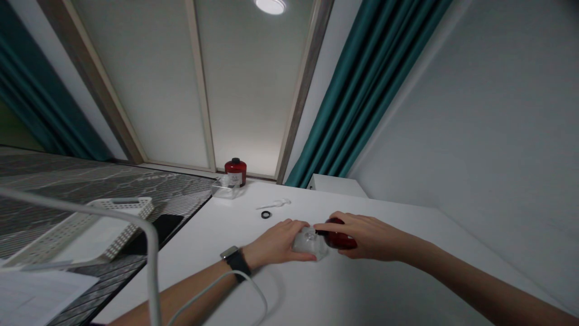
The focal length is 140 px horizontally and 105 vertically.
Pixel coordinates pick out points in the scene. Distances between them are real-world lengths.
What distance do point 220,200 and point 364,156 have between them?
1.234 metres

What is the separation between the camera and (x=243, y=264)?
10.19 inches

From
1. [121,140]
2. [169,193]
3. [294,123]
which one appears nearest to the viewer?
[169,193]

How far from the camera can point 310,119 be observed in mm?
1087

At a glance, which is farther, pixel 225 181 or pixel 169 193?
pixel 169 193

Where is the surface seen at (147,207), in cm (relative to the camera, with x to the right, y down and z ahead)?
(-56.1, 22.2, 56.4)

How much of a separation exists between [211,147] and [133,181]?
931mm

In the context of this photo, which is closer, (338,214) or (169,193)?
(338,214)

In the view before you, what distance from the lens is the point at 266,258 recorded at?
26.9 cm

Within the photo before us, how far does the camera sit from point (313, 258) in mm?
290

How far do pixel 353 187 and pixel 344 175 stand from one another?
0.206m

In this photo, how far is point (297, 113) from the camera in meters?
1.132

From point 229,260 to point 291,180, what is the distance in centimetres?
125.4

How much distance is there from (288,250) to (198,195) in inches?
25.15

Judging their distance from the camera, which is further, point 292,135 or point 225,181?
point 292,135

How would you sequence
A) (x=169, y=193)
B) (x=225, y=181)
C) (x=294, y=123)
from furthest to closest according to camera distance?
1. (x=294, y=123)
2. (x=169, y=193)
3. (x=225, y=181)

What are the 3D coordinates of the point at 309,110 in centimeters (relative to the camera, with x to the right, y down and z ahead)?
(15.5, -54.4, 106.3)

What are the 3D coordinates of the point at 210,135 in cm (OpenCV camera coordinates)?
(-82.8, -40.9, 149.0)

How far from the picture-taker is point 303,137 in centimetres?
119.0

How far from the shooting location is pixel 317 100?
988 mm

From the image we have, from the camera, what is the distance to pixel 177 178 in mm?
824

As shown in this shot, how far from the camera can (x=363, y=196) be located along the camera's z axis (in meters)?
1.151

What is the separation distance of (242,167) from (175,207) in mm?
429
